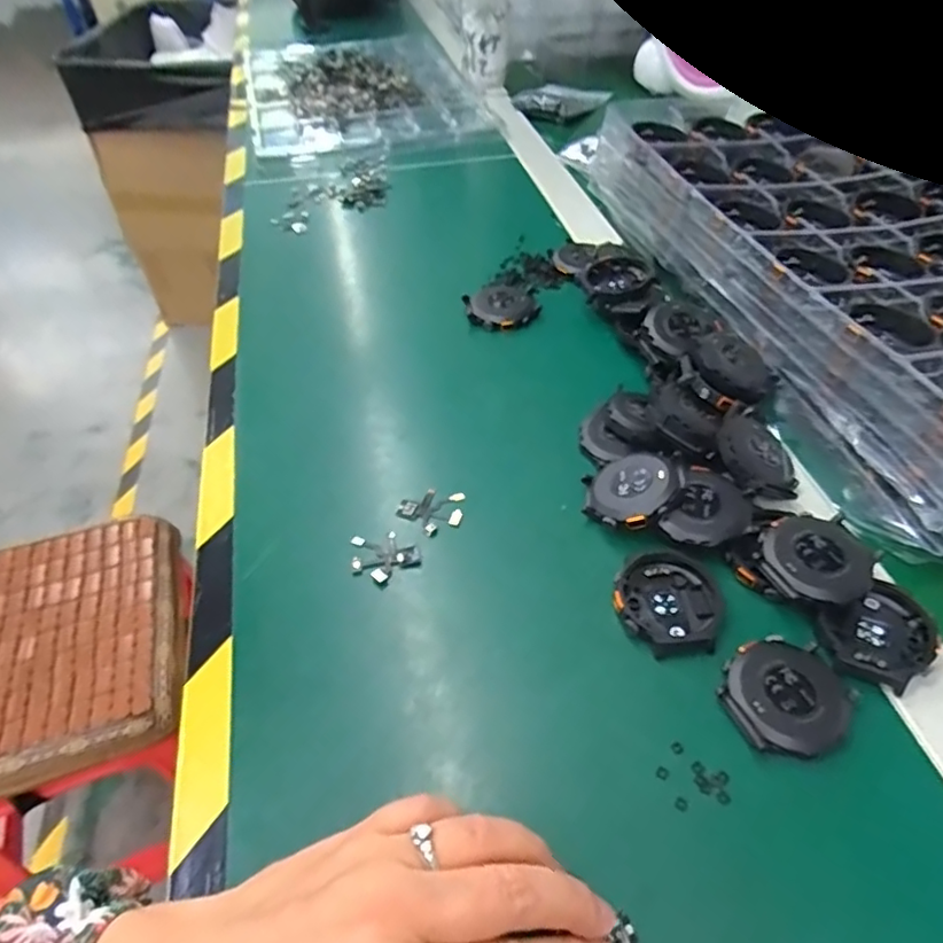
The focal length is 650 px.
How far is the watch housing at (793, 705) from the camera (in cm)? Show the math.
Edge pixels: (718, 698), (851, 698)
Physical size ~ 5.7 cm
Size in pixels = 851 - 718 = 133 px
Depth = focal length * physical size / size in pixels = 650 * 5.7 / 133 = 27.9 cm
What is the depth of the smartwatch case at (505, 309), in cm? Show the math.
Edge pixels: (464, 306), (539, 306)
Physical size ~ 5.6 cm
Size in pixels = 539 - 464 = 75 px
Depth = focal length * physical size / size in pixels = 650 * 5.6 / 75 = 48.5 cm
